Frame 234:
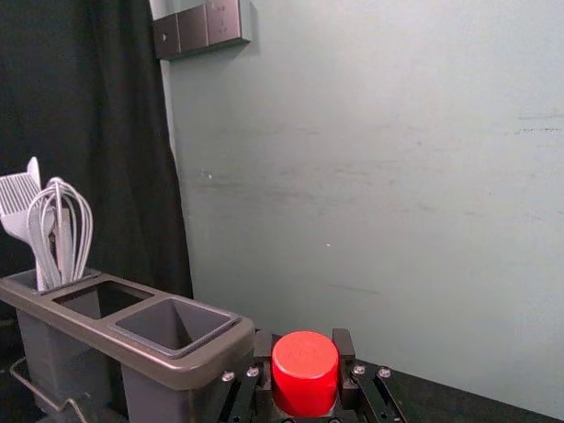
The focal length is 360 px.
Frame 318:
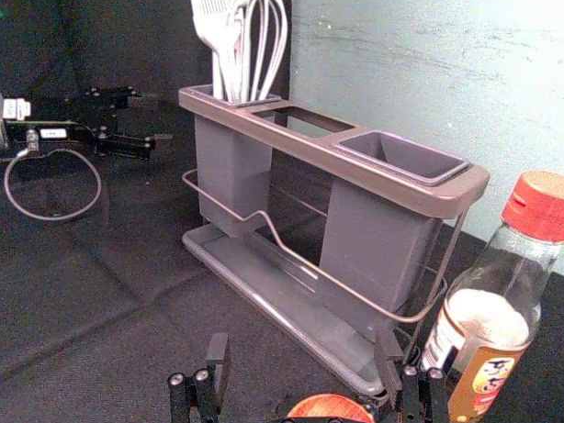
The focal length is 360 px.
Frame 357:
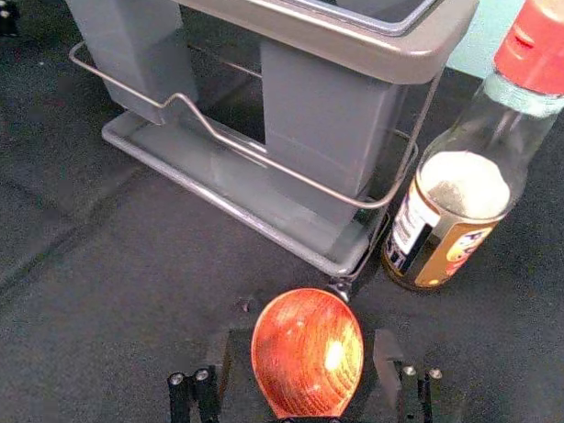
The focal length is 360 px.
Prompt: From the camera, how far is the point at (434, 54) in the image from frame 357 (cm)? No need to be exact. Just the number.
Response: 12

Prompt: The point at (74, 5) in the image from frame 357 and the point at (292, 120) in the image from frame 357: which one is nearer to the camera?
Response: point at (292, 120) in the image from frame 357

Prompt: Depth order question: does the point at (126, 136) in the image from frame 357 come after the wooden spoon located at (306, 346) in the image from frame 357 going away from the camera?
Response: yes

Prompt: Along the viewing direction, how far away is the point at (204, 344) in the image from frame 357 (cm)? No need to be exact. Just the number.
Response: 22

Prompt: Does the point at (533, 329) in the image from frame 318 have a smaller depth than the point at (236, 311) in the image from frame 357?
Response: yes

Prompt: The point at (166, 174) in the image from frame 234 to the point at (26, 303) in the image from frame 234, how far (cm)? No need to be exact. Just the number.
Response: 69

